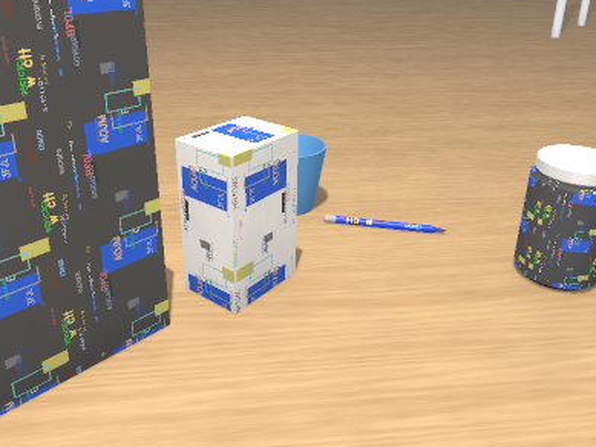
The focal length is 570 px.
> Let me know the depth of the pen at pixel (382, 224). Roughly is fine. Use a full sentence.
The camera is separated from the pen at pixel (382, 224) by 0.68m.
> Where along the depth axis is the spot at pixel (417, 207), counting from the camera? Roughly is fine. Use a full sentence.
The spot at pixel (417, 207) sits 0.74m from the camera.
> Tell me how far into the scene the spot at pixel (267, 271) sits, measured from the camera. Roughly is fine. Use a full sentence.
From the viewpoint of this photo, the spot at pixel (267, 271) is 0.55m away.
